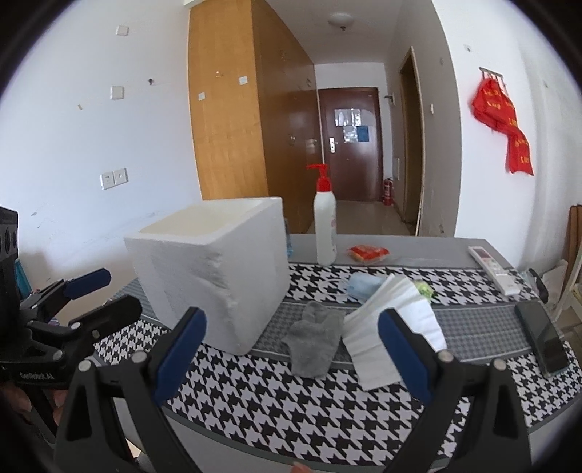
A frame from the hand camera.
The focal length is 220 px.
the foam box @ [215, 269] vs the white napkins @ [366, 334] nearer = the foam box
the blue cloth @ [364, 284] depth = 0.326 metres
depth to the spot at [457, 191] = 1.067 metres
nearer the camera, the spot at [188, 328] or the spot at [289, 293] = the spot at [188, 328]
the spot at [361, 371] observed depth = 0.217 metres
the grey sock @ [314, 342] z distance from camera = 0.244 metres
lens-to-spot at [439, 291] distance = 0.322 metres
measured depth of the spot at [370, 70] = 2.679 metres
